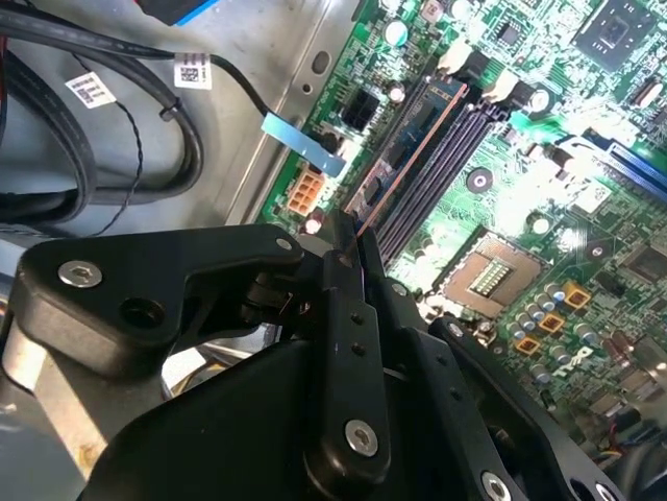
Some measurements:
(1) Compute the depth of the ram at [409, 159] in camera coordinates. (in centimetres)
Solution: 17.1 centimetres.
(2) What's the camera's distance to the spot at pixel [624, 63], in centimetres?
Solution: 16.1 centimetres.
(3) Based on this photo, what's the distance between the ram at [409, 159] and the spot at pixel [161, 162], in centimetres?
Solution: 11.6 centimetres.
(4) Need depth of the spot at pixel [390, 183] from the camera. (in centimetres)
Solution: 16.9 centimetres.
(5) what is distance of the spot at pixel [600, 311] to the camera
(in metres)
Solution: 0.223 metres.
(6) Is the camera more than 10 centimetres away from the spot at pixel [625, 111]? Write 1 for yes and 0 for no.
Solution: 1
